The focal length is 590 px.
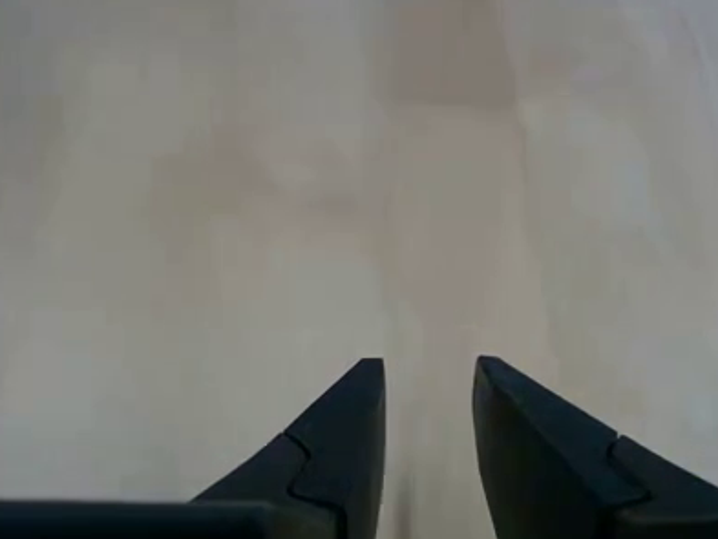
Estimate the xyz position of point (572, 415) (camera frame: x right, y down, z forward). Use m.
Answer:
(0.029, 0.020, 0.079)

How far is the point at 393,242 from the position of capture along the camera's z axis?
0.165m

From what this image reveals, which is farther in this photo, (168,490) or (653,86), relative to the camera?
(653,86)

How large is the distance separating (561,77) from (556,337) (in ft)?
0.305

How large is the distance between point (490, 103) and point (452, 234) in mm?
52

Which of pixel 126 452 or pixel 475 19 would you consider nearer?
pixel 126 452

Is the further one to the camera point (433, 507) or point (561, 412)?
point (433, 507)

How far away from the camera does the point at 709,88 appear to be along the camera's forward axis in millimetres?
200

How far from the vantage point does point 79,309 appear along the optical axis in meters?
0.151

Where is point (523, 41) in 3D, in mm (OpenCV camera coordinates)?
(56, -78, 204)

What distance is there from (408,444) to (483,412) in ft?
0.178

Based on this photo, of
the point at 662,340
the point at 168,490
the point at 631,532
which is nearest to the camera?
the point at 631,532

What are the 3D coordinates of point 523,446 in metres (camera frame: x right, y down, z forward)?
(0.021, 0.022, 0.073)

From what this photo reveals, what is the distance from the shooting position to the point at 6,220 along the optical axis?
16.1 centimetres

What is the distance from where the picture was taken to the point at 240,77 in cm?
18.9

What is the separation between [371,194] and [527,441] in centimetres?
10.9

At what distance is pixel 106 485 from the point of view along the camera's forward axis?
132 mm

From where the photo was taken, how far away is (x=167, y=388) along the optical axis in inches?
5.62

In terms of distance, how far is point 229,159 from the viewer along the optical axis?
0.572 ft

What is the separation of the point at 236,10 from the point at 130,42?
0.037 m

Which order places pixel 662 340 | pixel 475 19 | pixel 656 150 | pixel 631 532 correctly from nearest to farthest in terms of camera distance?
1. pixel 631 532
2. pixel 662 340
3. pixel 656 150
4. pixel 475 19

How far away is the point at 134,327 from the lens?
149 mm

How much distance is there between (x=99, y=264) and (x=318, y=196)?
0.062 m
